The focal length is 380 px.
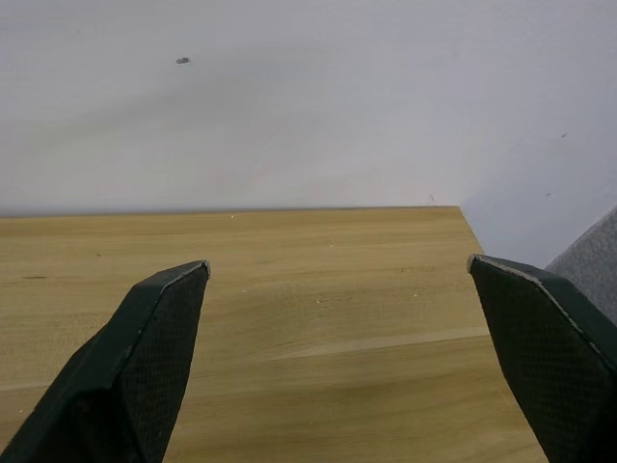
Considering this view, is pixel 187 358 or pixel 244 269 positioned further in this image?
pixel 244 269

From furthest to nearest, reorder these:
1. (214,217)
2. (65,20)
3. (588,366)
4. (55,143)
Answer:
(214,217)
(55,143)
(65,20)
(588,366)

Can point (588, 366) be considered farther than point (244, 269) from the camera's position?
No

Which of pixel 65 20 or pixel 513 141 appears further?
pixel 513 141

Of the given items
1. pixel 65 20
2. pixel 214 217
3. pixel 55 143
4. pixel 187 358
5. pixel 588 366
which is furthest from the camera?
pixel 214 217

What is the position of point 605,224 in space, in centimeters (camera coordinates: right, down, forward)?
(27.6, -0.8, 34.5)

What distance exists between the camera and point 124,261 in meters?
0.20

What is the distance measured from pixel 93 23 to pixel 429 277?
209mm

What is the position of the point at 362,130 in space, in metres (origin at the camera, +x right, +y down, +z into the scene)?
(0.029, -0.056, 0.208)

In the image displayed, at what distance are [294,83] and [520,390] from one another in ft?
0.50

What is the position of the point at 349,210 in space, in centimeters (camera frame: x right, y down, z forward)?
(2.7, -1.4, 25.0)

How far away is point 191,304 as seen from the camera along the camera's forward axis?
0.290 ft

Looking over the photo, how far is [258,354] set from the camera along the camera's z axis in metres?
0.18

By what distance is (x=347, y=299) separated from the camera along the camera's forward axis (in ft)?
0.68

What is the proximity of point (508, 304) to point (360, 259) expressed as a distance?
14.4 cm

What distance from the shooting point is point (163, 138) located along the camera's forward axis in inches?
7.47

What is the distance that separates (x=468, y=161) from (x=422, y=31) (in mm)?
100

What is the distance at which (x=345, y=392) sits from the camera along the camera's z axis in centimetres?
17.6

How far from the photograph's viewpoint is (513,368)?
0.266ft

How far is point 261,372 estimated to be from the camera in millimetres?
174

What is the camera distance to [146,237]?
210mm

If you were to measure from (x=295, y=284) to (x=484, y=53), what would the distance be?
15.3 cm

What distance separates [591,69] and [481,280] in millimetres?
184
